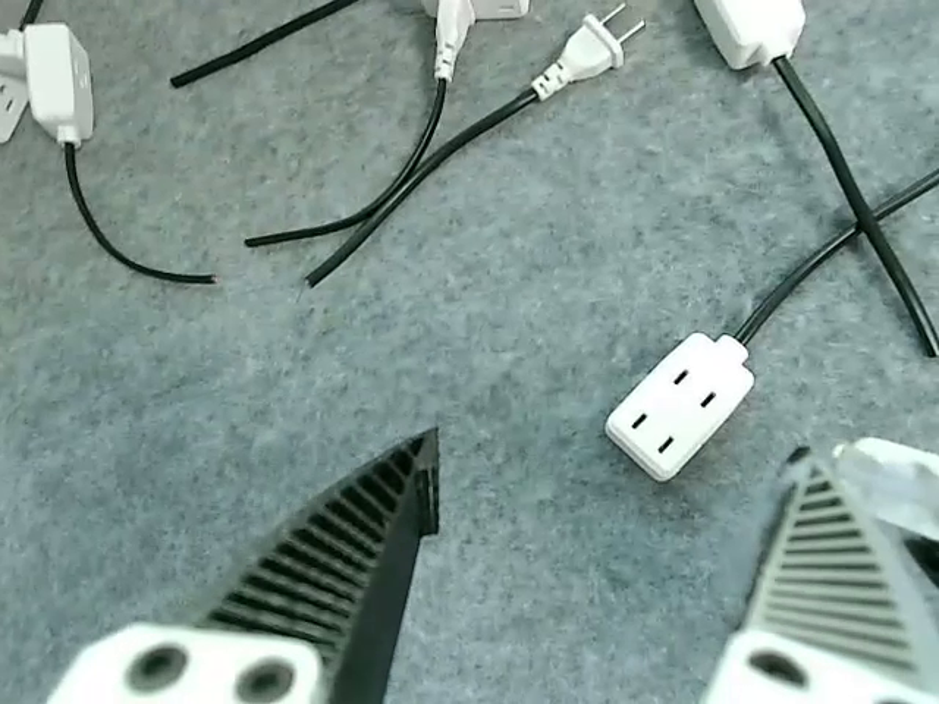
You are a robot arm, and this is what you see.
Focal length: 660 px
object length the plug at column 696, row 387 (cm) = 5.6
the plug at column 696, row 387 width (real) (cm) = 2.9
